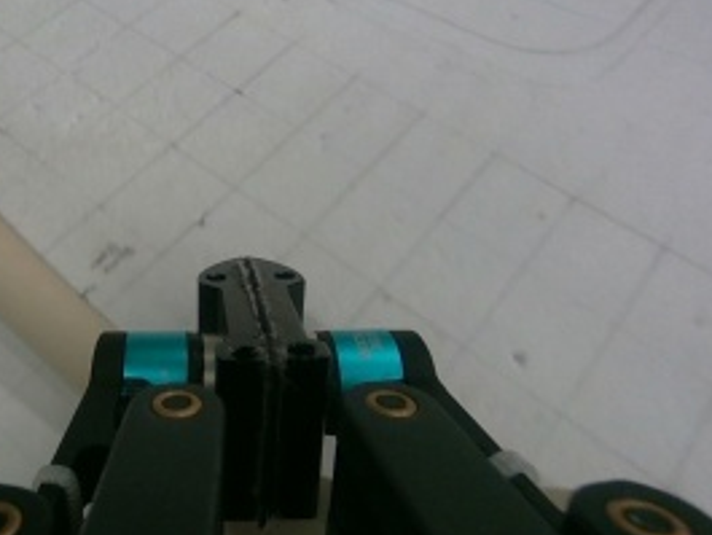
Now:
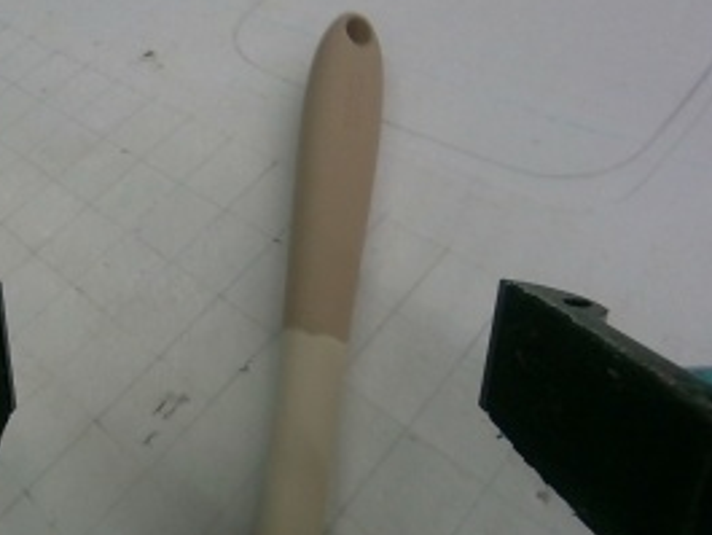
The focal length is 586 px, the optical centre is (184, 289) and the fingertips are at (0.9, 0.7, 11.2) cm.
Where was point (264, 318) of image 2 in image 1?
[223, 171]
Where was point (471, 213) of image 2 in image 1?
[449, 80]
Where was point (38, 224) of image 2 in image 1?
out of view
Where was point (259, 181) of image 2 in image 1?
[219, 30]
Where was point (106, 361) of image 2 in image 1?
[34, 208]
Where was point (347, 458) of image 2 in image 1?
[317, 315]
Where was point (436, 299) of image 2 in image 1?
[413, 161]
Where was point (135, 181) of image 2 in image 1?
[74, 19]
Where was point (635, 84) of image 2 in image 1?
out of view
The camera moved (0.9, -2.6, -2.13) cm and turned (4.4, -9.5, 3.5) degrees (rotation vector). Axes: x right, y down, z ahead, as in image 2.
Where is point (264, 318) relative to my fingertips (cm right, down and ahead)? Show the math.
In image 1: (223, 171)
Lens distortion: small
Without the rotation = (223, 171) rotated by (-4.4, 9.5, -3.5) degrees = (315, 210)
Parallax in y = 210 - 318 = -108 px
Pixels from centre = 210 - 289 = -79 px
Depth = (focal length × move down - pixels from centre × move ahead) / parallax = (586 × (-2.6) - (-79) × (-2.13)) / (-108) = (-1523.6 - 168.27) / (-108) = -1691.87 / (-108) = 15.7 cm
Right of the camera = (x - centre x) × depth / focal length = (264 - 184) × 15.7 / 586 = 2.1 cm
Down from the camera = (y - centre y) × depth / focal length = (318 - 289) × 15.7 / 586 = 0.8 cm
From the fingertips = (right, down, depth) - fingertips = (2.1, 0.8, 15.7) - (0.9, 0.7, 11.2) = (1.2, 0.1, 4.5) cm
Between the fingers? no
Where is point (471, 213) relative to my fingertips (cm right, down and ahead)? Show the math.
In image 1: (449, 80)
Lens distortion: small
Without the rotation = (449, 80) rotated by (-4.4, 9.5, -3.5) degrees = (554, 93)
Parallax in y = 93 - 213 = -120 px
Pixels from centre = 93 - 289 = -196 px
Depth = (focal length × move down - pixels from centre × move ahead) / parallax = (586 × (-2.6) - (-196) × (-2.13)) / (-120) = (-1523.6 - 417.48) / (-120) = -1941.08 / (-120) = 16.2 cm
Right of the camera = (x - centre x) × depth / focal length = (471 - 184) × 16.2 / 586 = 7.9 cm
Down from the camera = (y - centre y) × depth / focal length = (213 - 289) × 16.2 / 586 = -2.1 cm
From the fingertips = (right, down, depth) - fingertips = (7.9, -2.1, 16.2) - (0.9, 0.7, 11.2) = (7.0, -2.8, 5.0) cm
Between the fingers? no
